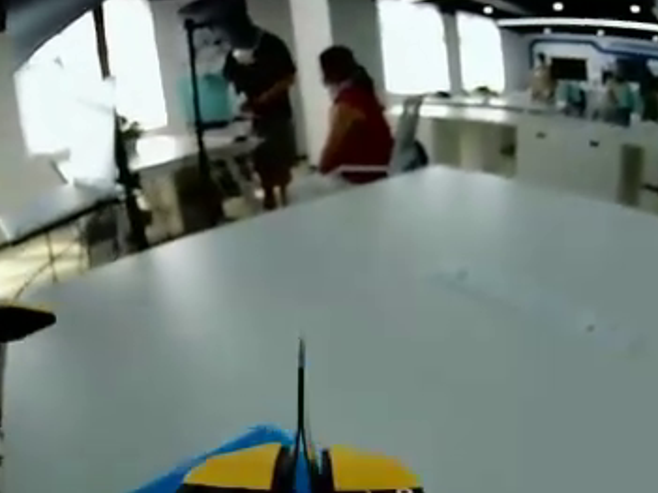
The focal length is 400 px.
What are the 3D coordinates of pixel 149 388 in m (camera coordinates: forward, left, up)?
(0.356, 0.181, -0.146)

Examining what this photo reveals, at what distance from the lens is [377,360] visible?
1.258 ft

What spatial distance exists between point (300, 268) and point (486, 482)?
41.3cm

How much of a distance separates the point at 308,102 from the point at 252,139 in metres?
2.066

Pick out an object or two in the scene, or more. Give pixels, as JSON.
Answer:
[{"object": "container", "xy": [173, 477]}, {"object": "tweezers", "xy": [300, 417]}]

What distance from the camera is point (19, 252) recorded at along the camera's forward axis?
3.053 metres

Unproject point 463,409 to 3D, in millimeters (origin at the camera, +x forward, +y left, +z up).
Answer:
(309, -118, -139)

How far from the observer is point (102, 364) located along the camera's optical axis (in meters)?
0.392

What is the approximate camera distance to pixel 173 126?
3849mm

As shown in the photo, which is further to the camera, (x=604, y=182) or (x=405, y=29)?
(x=405, y=29)

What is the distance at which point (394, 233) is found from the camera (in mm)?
693

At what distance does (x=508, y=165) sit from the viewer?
10.185 feet

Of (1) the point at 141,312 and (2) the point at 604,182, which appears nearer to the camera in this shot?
(1) the point at 141,312

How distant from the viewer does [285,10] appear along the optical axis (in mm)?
4076

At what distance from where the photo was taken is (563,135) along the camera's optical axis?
2.046m

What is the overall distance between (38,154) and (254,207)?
2.611m

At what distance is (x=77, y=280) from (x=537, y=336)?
0.717 metres

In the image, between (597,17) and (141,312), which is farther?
(597,17)
